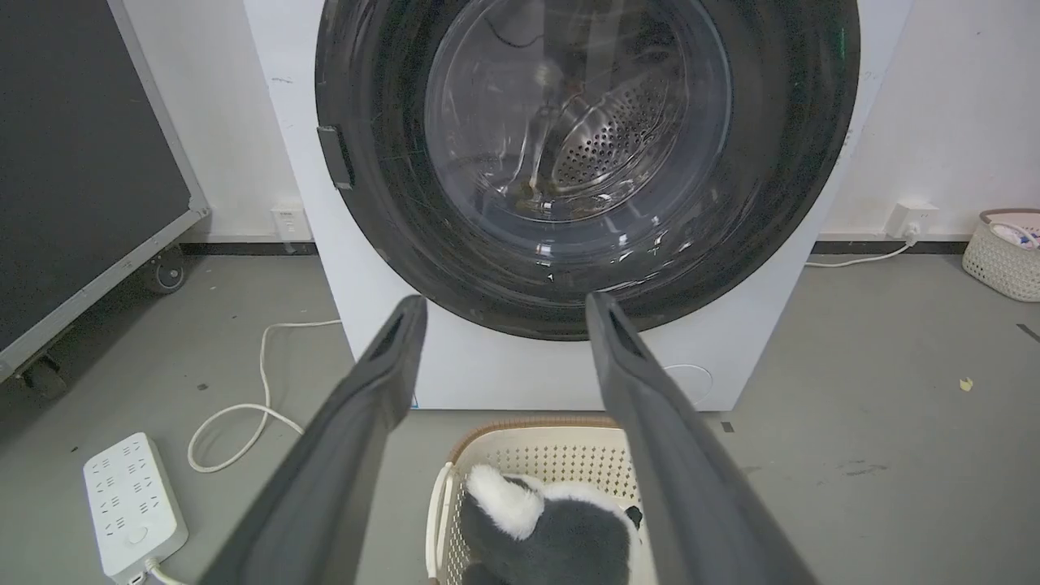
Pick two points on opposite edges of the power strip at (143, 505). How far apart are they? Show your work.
Physical size ~ 11.0 cm
Edge pixels: (94, 524), (172, 495)
Size in the image = sqrt((172 - 94)**2 + (524 - 495)**2) = 83 px
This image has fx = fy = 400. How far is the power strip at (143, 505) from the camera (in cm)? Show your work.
Depth = focal length * physical size / size in the image = 400 * 11.0 / 83 = 53.0 cm
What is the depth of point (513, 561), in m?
0.429
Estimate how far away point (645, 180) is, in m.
0.460
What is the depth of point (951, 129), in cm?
87.4
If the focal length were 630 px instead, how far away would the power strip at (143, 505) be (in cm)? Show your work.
Depth = focal length * physical size / size in the image = 630 * 11.0 / 83 = 83.5 cm
